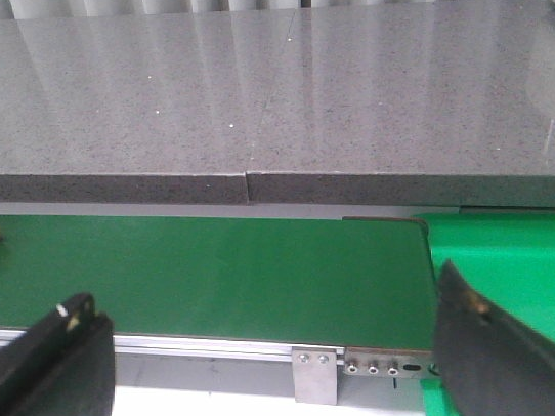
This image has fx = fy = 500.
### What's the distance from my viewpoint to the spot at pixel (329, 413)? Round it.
Approx. 16in

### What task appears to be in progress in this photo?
Possibly positioning the gripper near a green panel

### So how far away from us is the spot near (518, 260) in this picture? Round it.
Approx. 21in

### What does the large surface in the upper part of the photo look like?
Grey, speckled and stone-like

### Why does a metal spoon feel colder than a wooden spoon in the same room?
Metal conducts heat away from the hand more quickly than wood does.

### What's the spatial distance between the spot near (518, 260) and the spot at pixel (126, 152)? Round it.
Approx. 18in

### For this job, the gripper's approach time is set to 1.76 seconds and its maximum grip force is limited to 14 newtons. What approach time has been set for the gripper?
1.76 seconds

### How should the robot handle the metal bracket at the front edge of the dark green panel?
It should approach the bracket slowly and avoid striking its hard metal edges with the gripper.

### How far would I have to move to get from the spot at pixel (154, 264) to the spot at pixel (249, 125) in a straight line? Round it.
Approx. 9in

